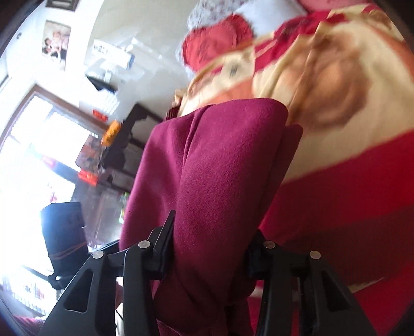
Is the spot at pixel (157,144) nearer to the camera than the spot at pixel (187,255), or the other way round?
The spot at pixel (187,255).

Estimate depth: the spot at pixel (181,60). No need to be exact.
81 cm.

Determine whether the spot at pixel (242,131) or the spot at pixel (242,61) is closer to the camera.
The spot at pixel (242,131).

How much is the distance from the spot at pixel (110,85) to the spot at pixel (242,131)? No need to be exact.
201 cm.

